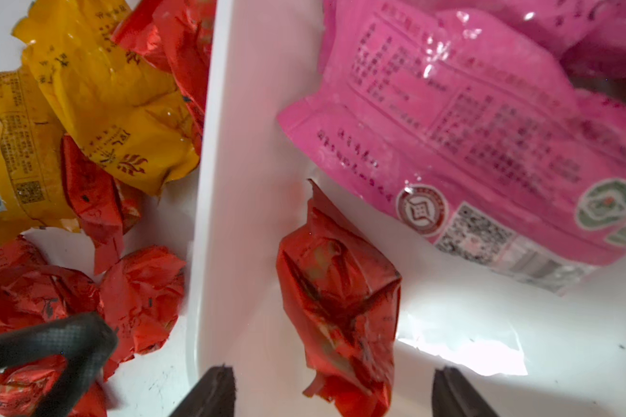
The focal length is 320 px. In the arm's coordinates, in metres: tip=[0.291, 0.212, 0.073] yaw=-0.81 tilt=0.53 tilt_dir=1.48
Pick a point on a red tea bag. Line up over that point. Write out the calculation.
Red tea bag: at (340, 281)
Going straight down, the gripper lands at: (367, 347)
Error right in the picture ≈ -0.013 m
Error up in the picture ≈ 0.021 m
Picture right, in the arm's axes = (cos(yaw), sin(yaw)) = (cos(-0.81), sin(-0.81)) = (0.689, -0.724)
Picture up, in the arm's axes = (-sin(yaw), cos(yaw)) = (0.724, 0.689)
Move = error right × picture right + error up × picture up = -0.013 × (0.689, -0.724) + 0.021 × (0.724, 0.689) = (0.006, 0.024) m
Goal = tip + move = (0.291, 0.212) + (0.006, 0.024) = (0.297, 0.236) m
Distance to move = √(0.006² + 0.024²) = 0.025 m
Lined up already (within 0.02 m)? 0.025 ≥ 0.02, so no
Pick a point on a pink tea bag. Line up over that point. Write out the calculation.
Pink tea bag: at (537, 177)
Going straight down, the gripper lands at: (367, 347)
Error right in the picture ≈ 0.049 m
Error up in the picture ≈ 0.058 m
Picture right, in the arm's axes = (cos(yaw), sin(yaw)) = (cos(-0.81), sin(-0.81)) = (0.689, -0.724)
Picture up, in the arm's axes = (-sin(yaw), cos(yaw)) = (0.724, 0.689)
Move = error right × picture right + error up × picture up = 0.049 × (0.689, -0.724) + 0.058 × (0.724, 0.689) = (0.076, 0.004) m
Goal = tip + move = (0.291, 0.212) + (0.076, 0.004) = (0.367, 0.216) m
Distance to move = √(0.076² + 0.004²) = 0.076 m
Lined up already (within 0.02 m)? 0.076 ≥ 0.02, so no
